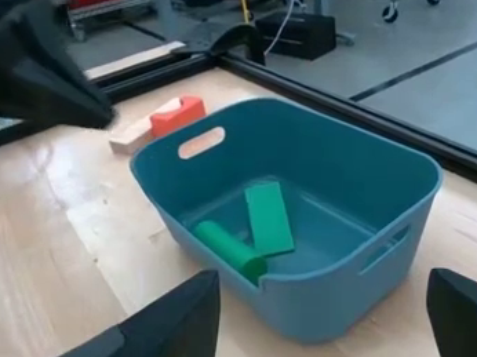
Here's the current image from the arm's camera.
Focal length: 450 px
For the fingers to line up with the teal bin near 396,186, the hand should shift 7.2 cm right.
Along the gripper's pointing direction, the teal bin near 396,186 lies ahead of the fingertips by 20.5 cm.
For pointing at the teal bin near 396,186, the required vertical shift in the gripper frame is down.
